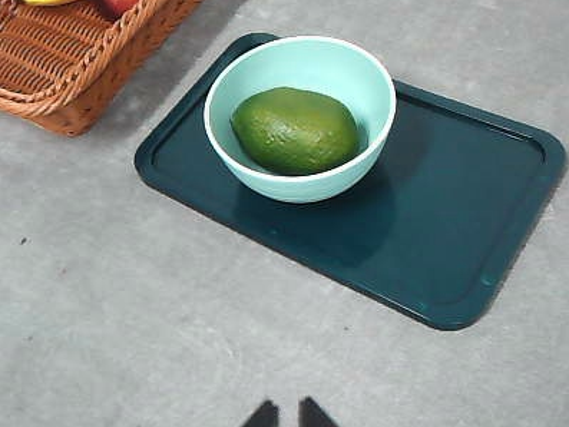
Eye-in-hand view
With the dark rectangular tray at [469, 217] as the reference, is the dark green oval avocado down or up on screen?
up
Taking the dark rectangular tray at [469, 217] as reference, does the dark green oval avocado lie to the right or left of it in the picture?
left
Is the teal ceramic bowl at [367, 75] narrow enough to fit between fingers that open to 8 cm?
no
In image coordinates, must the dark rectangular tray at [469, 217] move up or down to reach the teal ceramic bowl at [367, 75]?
up
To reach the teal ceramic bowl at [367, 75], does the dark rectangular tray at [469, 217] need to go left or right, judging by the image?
left
